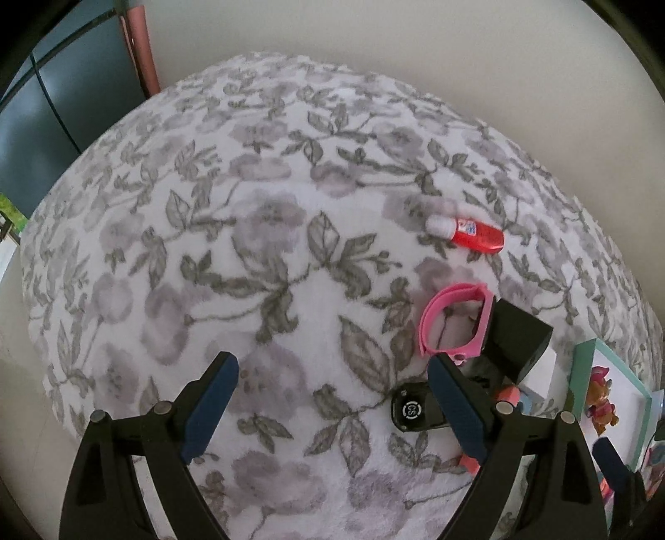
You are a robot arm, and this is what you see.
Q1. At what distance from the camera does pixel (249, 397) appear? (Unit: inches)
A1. About 5.9 inches from the camera.

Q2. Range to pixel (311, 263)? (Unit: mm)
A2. It's roughly 188 millimetres from the lens.

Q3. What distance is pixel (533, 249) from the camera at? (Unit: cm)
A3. I'd say 20.4 centimetres.

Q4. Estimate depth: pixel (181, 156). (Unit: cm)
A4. Depth: 23.5 centimetres.

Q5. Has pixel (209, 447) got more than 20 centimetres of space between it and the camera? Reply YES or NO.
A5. NO

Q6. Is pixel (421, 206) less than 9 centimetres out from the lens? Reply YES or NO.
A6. NO

